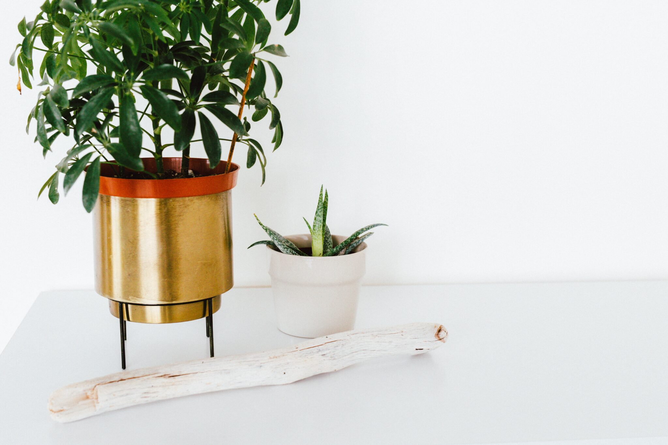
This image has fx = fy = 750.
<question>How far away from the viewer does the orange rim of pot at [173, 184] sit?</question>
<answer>0.815m</answer>
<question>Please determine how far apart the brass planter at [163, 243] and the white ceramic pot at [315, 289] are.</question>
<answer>0.205m</answer>
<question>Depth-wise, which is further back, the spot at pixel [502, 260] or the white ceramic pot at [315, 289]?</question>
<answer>the spot at pixel [502, 260]</answer>
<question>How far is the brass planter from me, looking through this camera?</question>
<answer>0.827m</answer>
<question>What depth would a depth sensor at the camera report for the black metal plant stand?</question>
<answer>0.865m</answer>
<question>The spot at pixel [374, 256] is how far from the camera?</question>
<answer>1.184m</answer>
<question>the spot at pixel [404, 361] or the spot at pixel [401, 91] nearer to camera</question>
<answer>the spot at pixel [404, 361]</answer>
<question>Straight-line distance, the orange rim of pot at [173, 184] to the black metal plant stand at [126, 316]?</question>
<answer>0.170m</answer>
